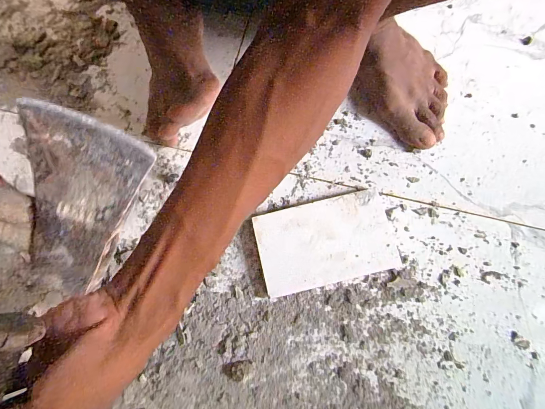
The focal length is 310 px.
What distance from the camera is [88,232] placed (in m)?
0.167

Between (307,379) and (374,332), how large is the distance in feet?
0.269

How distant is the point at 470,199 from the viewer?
1.145 feet

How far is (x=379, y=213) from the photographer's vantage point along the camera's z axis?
339 millimetres

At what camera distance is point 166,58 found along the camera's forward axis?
0.331 meters

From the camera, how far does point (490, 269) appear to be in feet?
1.069

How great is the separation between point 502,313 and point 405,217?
0.133 meters

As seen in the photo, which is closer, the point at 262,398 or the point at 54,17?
the point at 262,398

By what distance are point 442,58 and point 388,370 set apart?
388 mm

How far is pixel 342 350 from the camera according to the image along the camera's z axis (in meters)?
0.312

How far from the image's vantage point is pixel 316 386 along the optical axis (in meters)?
0.303

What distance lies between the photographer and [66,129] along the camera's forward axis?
0.151 metres

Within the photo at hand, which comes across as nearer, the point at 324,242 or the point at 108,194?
the point at 108,194

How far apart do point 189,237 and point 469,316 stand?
0.295 meters

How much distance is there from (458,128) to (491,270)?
170 mm

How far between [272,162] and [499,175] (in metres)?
0.306

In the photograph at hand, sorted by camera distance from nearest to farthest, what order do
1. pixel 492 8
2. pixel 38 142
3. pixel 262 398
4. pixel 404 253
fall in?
pixel 38 142 → pixel 262 398 → pixel 404 253 → pixel 492 8

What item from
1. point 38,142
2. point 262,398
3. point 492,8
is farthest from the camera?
point 492,8

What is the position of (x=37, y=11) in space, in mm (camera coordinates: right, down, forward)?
(-335, -274, 442)

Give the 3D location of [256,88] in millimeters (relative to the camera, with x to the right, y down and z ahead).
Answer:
(-10, -74, 197)

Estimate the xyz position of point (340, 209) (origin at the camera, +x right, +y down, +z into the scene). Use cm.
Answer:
(7.6, 0.5, 34.0)

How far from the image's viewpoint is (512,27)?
0.410 m

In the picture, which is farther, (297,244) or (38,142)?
(297,244)
